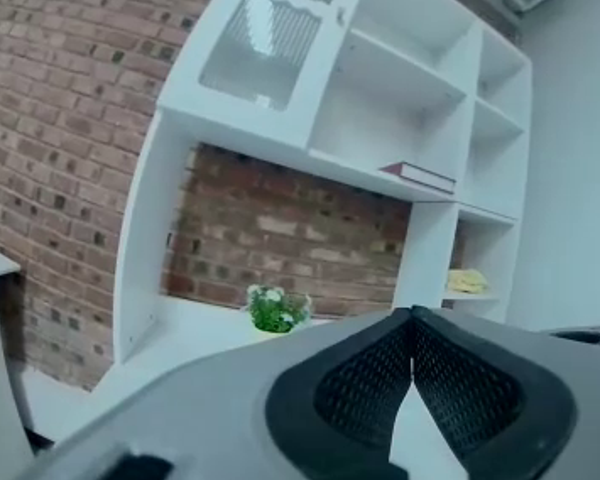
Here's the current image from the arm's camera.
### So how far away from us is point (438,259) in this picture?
60.7 centimeters

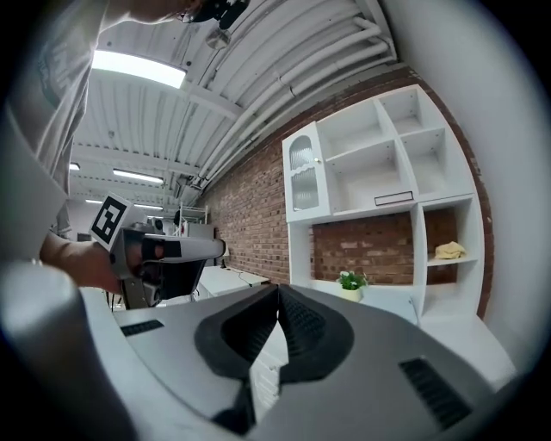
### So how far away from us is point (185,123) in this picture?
149.4 centimeters

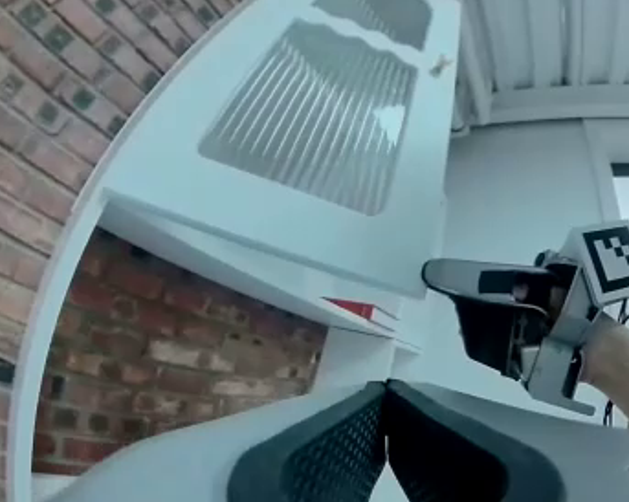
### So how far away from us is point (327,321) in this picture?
72.4 centimeters

